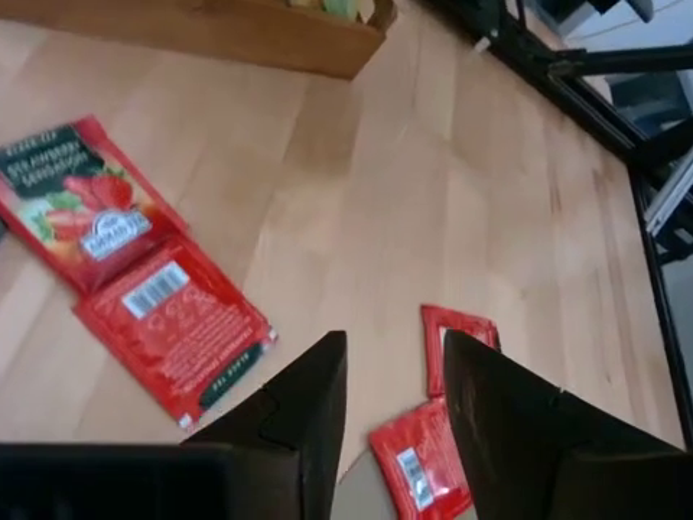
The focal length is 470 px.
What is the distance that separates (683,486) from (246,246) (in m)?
0.245

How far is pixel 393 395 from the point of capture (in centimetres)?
28.2

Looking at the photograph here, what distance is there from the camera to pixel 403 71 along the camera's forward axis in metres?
0.426

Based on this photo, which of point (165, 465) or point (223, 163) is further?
point (223, 163)

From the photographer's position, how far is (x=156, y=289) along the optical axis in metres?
0.223

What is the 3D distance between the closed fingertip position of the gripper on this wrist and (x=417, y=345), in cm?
20.4

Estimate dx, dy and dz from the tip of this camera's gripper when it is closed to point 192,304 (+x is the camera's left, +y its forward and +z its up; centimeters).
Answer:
(8.7, 12.1, -0.1)

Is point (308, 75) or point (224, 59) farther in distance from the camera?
point (308, 75)

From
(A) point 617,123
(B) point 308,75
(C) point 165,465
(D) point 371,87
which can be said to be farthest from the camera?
(A) point 617,123

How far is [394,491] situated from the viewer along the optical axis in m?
0.252

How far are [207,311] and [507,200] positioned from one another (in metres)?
0.313

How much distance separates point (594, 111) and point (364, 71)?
0.367 m

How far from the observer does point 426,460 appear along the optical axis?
271 mm

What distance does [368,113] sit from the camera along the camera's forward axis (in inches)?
14.69

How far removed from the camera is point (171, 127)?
0.269 metres

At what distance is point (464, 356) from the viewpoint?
87mm

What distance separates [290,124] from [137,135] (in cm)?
10.4

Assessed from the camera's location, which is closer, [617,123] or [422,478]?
[422,478]

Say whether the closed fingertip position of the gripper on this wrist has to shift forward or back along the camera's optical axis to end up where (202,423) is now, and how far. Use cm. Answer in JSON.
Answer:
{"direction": "forward", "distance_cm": 10.7}

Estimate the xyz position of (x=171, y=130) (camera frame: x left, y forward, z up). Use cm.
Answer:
(10.0, 26.8, 7.4)

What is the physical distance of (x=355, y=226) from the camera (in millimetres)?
319

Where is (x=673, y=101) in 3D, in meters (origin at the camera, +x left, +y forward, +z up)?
(-0.884, 1.241, 0.428)

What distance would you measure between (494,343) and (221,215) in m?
0.214

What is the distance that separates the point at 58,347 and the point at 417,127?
1.033ft

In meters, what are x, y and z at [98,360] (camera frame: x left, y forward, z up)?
(0.108, 0.204, -0.044)

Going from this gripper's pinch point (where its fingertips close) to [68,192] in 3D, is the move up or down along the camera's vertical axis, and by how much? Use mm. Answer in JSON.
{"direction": "up", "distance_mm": 52}

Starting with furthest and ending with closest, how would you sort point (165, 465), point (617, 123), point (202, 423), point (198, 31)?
point (617, 123), point (198, 31), point (202, 423), point (165, 465)
